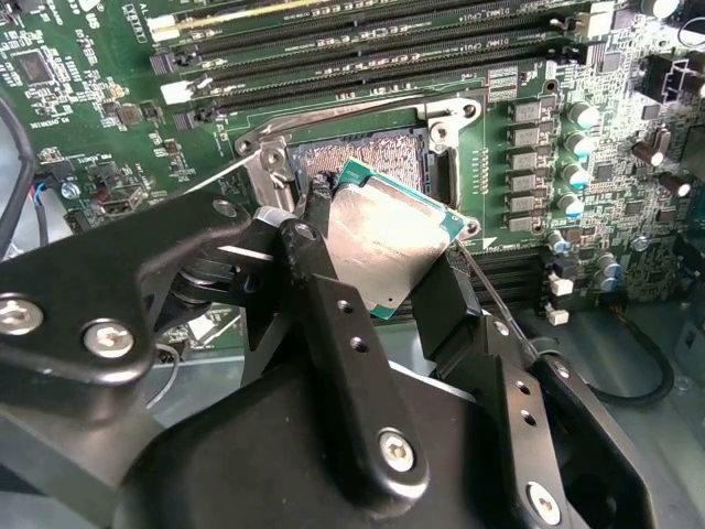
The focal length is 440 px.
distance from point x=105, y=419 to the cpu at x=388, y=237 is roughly 4 inches
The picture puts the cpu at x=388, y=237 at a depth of 6 inches.
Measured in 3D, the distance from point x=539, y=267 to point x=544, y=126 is 3 inches.
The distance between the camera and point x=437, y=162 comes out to 7 inches.
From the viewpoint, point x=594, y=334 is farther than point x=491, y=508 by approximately 6 inches.
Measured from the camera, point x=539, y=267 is 8 inches away.
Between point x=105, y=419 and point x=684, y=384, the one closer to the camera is point x=105, y=419.
